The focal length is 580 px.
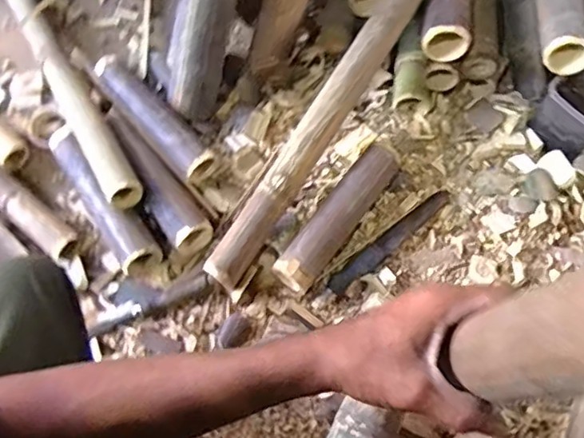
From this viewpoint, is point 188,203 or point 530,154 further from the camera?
point 530,154

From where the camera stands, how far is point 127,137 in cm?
85.7

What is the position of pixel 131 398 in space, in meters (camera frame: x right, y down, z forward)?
(-0.106, 0.118, 0.380)

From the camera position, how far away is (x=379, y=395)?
37.0cm

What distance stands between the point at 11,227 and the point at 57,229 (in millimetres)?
83

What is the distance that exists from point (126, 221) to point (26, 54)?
0.386 metres

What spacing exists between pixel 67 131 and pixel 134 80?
0.448 ft

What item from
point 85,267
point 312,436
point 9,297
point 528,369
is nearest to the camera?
point 528,369

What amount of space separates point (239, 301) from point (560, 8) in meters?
0.624

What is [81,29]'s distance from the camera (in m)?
1.043

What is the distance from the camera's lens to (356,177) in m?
0.842

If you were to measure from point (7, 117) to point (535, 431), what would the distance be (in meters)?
0.927

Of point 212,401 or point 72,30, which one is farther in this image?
point 72,30

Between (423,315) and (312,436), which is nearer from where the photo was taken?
(423,315)

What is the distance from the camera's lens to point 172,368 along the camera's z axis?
0.388m

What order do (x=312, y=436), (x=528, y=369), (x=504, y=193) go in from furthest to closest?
(x=504, y=193)
(x=312, y=436)
(x=528, y=369)

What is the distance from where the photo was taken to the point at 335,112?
0.824 metres

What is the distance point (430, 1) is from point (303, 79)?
236 millimetres

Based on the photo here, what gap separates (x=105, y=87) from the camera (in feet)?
3.038

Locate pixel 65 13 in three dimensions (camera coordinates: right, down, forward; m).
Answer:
(-0.410, -0.371, 1.043)

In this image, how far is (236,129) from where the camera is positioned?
3.076ft

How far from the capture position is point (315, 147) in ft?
2.693

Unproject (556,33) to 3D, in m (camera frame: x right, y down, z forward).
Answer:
(0.369, -0.259, 0.802)
